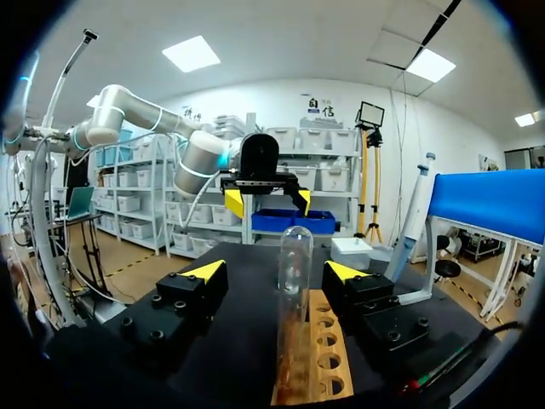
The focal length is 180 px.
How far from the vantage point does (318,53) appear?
5.297 feet

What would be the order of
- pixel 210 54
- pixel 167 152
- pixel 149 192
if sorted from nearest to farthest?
1. pixel 210 54
2. pixel 167 152
3. pixel 149 192

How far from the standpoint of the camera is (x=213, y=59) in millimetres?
1668

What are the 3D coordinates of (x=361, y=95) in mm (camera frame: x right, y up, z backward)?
(1259, 1521, -2116)

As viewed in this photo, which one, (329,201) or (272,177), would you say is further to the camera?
(329,201)

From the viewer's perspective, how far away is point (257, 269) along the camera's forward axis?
49.1 cm

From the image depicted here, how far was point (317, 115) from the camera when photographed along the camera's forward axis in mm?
2227

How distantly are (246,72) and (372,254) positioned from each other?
268.5 cm

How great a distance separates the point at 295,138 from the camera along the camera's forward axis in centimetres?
179.0

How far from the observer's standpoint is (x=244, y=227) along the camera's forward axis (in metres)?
1.91

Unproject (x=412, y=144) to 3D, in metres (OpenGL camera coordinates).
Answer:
(2.054, 0.822, -2.037)

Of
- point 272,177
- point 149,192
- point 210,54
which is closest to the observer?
point 272,177

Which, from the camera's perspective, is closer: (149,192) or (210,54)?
(210,54)

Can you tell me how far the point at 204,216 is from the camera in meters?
1.99

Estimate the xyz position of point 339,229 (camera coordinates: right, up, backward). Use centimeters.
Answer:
(67.3, -32.5, -181.4)

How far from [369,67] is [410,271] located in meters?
2.50

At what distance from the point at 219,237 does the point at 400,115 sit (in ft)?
10.33

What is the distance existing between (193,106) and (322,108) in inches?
80.86

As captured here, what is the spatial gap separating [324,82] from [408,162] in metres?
1.70

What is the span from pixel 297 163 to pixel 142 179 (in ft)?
7.19

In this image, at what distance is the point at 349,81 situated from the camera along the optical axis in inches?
83.74

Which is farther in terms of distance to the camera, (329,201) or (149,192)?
(149,192)
